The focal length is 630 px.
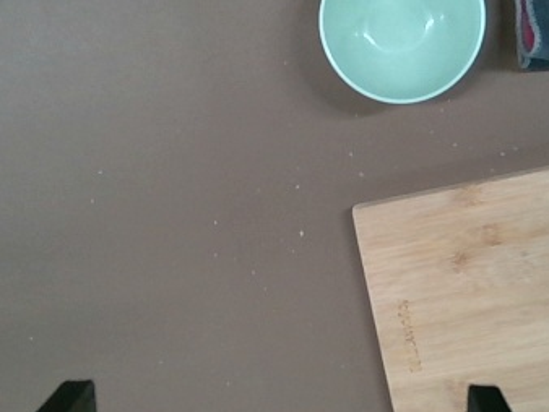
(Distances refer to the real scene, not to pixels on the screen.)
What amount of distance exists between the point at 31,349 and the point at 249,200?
24.7cm

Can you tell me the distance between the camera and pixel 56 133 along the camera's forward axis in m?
0.544

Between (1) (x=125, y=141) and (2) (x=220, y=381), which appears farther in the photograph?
(2) (x=220, y=381)

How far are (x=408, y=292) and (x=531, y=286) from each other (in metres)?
0.104

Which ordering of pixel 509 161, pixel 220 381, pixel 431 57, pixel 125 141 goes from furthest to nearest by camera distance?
pixel 220 381, pixel 125 141, pixel 509 161, pixel 431 57

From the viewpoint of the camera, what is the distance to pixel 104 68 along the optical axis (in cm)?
52.6

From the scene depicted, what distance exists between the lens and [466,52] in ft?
1.454

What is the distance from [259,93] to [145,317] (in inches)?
8.87

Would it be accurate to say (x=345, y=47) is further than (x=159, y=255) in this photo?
No

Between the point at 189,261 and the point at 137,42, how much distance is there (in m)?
0.191

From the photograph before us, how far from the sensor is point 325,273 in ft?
1.801

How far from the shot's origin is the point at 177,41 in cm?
51.4

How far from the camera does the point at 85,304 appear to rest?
0.581 metres

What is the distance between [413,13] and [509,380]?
1.066ft

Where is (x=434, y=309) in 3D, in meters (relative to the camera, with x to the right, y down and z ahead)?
(0.137, 0.088, 0.531)

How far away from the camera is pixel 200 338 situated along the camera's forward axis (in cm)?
57.7

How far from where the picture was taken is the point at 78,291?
57.8 cm

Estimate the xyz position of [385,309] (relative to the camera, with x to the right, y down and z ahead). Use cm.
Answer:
(9.5, 8.8, 53.6)

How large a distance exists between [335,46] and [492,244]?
0.209 m

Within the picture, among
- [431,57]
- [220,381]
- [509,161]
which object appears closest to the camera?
[431,57]

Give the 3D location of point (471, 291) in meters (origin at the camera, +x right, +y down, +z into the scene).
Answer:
(0.167, 0.072, 0.524)

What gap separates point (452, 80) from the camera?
443mm

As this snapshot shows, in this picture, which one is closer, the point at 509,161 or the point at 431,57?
the point at 431,57
